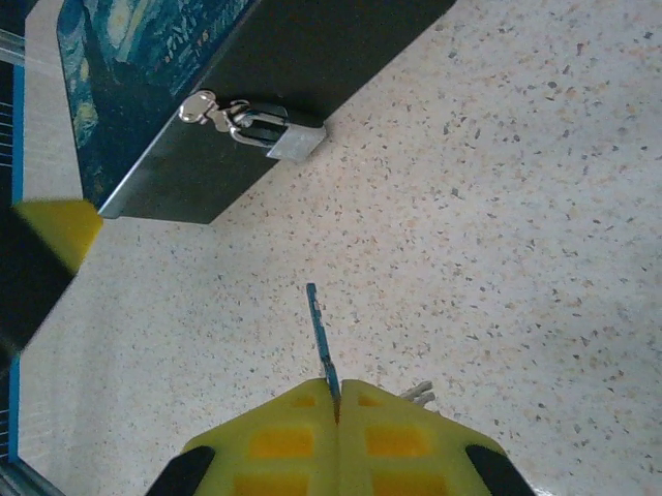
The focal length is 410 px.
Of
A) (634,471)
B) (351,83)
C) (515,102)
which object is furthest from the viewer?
(351,83)

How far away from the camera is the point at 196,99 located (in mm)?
190

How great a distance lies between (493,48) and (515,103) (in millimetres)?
30

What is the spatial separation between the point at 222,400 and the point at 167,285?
0.117 metres

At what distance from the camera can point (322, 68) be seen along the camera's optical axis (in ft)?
0.674

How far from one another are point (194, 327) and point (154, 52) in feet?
0.668

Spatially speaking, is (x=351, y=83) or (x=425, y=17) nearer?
(x=425, y=17)

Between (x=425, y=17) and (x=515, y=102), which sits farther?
(x=425, y=17)

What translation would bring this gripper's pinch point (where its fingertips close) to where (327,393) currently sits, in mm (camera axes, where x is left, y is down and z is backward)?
(2, -6, 10)

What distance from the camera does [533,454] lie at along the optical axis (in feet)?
0.551

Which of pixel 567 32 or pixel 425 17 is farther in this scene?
pixel 425 17

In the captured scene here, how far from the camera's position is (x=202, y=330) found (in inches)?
12.59

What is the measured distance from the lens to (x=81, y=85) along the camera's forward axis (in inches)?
10.61

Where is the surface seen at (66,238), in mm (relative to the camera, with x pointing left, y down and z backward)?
(110, -6, -167)

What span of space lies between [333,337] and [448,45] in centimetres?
16.6

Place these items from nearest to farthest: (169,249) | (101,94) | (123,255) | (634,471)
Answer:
(634,471), (101,94), (169,249), (123,255)

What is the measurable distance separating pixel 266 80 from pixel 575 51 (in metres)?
0.136

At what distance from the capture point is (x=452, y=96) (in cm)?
19.6

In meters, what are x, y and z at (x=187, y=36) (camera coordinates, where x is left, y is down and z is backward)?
(0.068, -0.101, -0.188)

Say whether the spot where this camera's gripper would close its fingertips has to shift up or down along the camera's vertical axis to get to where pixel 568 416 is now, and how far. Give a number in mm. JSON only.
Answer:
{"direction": "down", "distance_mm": 31}

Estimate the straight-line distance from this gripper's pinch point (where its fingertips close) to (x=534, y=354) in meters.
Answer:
0.113

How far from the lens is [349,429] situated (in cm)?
6.8

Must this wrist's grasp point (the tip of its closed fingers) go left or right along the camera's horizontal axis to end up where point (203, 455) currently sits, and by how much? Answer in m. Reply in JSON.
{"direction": "left", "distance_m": 0.021}

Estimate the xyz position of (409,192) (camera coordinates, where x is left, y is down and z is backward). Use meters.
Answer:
(-0.039, -0.031, -0.209)

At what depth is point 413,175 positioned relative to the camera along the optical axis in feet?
0.681

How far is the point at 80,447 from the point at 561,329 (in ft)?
1.747

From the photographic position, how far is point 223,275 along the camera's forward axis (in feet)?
0.999
